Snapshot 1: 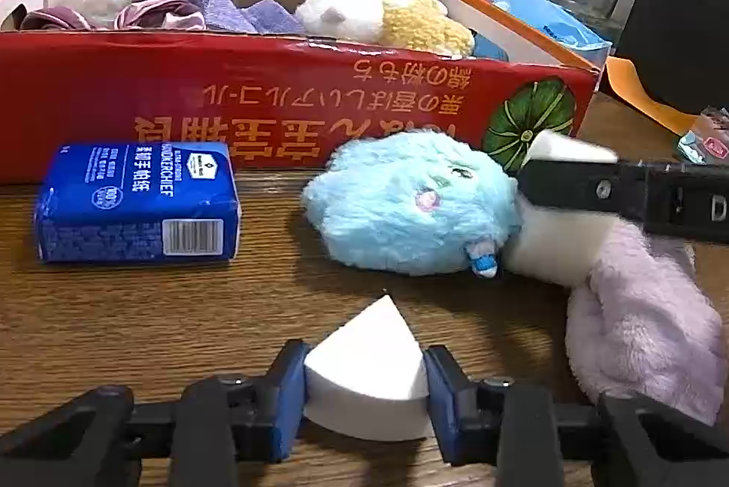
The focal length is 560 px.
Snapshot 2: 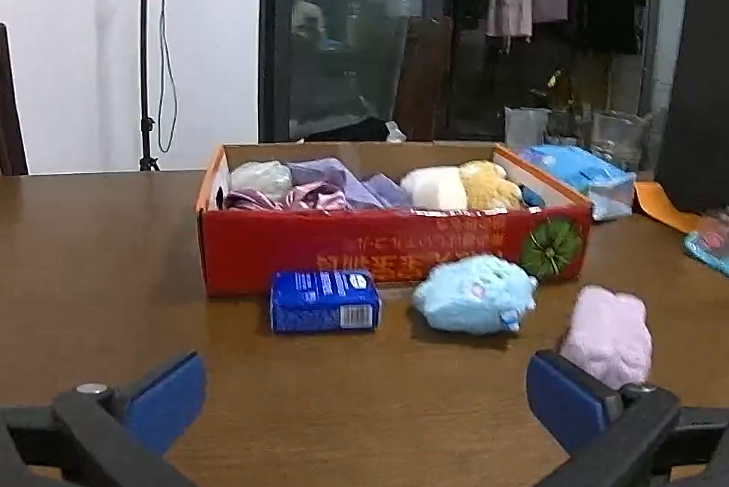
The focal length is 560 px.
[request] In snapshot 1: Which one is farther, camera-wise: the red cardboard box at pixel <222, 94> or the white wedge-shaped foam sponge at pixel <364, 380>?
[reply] As for the red cardboard box at pixel <222, 94> and the white wedge-shaped foam sponge at pixel <364, 380>, the farther away is the red cardboard box.
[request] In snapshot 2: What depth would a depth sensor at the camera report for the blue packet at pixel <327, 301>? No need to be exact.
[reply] The camera's distance to the blue packet at pixel <327, 301> comes out to 0.37 metres.
